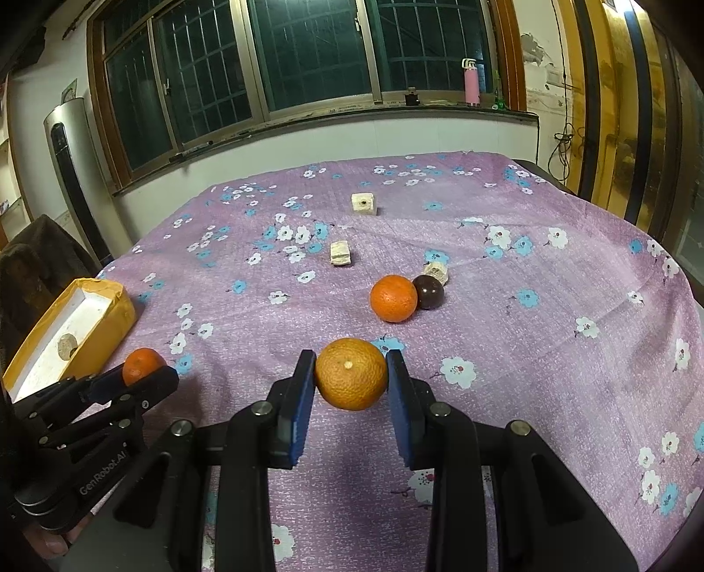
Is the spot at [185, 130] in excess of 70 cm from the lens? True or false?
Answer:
True
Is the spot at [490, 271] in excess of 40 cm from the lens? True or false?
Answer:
False
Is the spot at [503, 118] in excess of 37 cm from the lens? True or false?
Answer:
True
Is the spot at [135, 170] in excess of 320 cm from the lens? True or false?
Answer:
False
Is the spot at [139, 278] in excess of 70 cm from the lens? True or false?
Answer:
False
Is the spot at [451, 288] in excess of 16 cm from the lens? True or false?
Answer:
True
